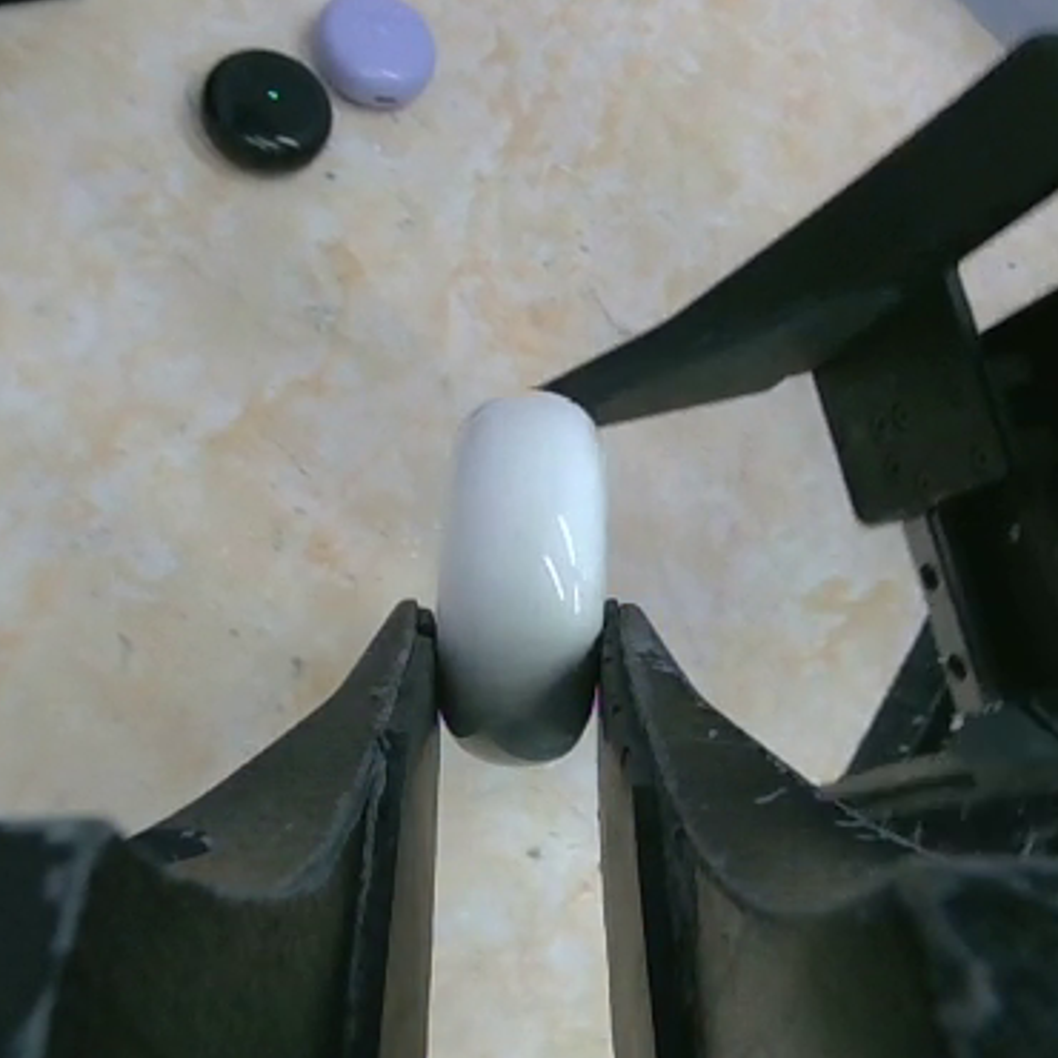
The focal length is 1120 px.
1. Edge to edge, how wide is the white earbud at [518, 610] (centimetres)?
1.9 cm
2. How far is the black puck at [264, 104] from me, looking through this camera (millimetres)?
405 mm
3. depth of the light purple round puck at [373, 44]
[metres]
0.435 m
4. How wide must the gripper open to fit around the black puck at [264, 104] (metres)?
0.046 m
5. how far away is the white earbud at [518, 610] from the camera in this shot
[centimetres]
12.5 cm
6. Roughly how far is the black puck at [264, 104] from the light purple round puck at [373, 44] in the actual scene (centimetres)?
5.7 cm
